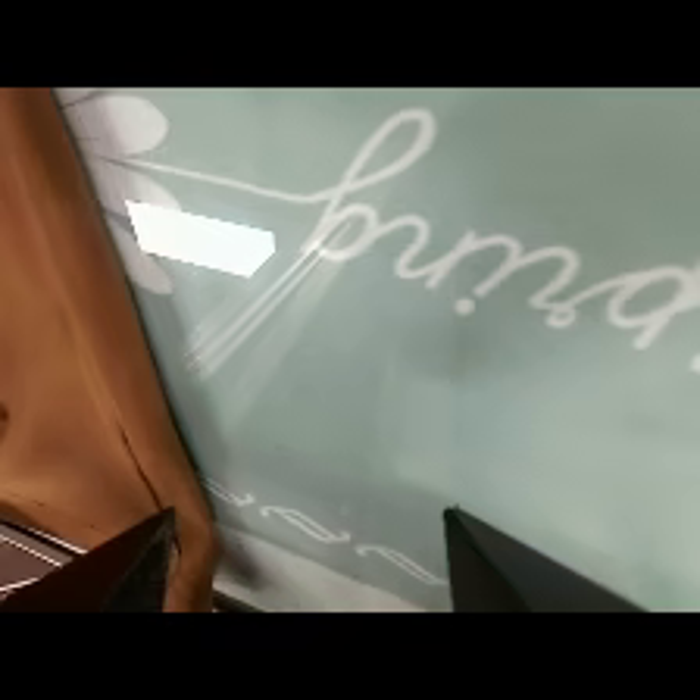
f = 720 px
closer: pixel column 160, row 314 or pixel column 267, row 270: pixel column 267, row 270
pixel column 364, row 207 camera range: 16 cm
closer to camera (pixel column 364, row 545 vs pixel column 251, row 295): pixel column 251, row 295
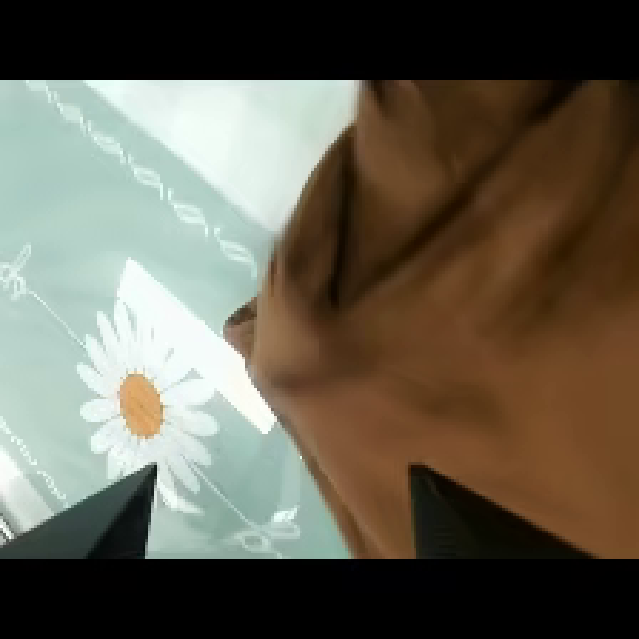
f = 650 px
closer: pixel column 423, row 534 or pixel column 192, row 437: pixel column 423, row 534
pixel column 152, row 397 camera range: 38 cm
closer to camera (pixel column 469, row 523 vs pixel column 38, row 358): pixel column 469, row 523
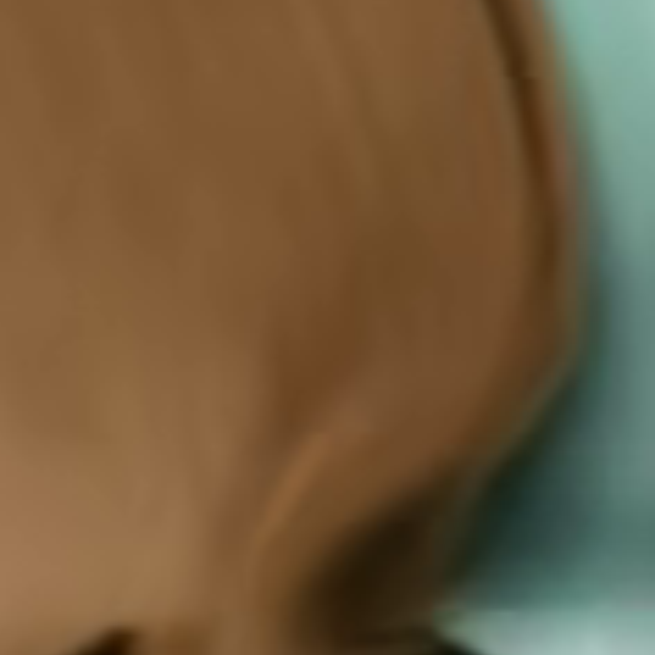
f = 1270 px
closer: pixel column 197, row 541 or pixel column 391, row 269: pixel column 391, row 269
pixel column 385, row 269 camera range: 15 cm
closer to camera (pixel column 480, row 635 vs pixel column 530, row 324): pixel column 530, row 324
